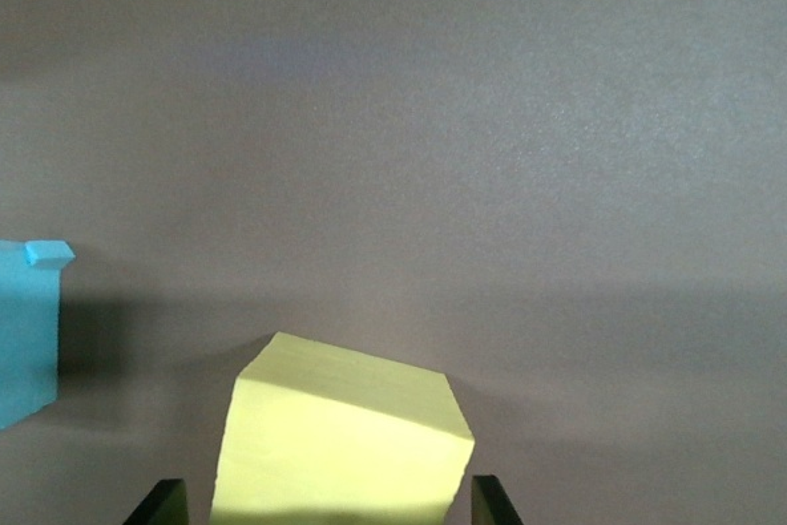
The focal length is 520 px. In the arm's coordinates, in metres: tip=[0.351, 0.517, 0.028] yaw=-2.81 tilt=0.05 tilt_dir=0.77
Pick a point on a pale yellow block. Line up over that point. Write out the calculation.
Pale yellow block: at (335, 480)
Spot straight below the gripper: (330, 488)
Offset right in the picture: about 0.004 m
Offset up in the picture: about 0.019 m
Picture right, in the arm's axes = (cos(yaw), sin(yaw)) = (cos(-2.81), sin(-2.81)) = (-0.946, -0.326)
Picture up, in the arm's axes = (-sin(yaw), cos(yaw)) = (0.326, -0.946)
Move = offset right * picture right + offset up * picture up = 0.004 * (-0.946, -0.326) + 0.019 * (0.326, -0.946) = (0.002, -0.019) m
Target = tip + move = (0.351, 0.517) + (0.002, -0.019) = (0.353, 0.498) m
Distance to move = sqrt(0.002^2 + (-0.019)^2) = 0.019 m
Lined up before moving (within 0.02 m)? 0.019 < 0.02, so yes
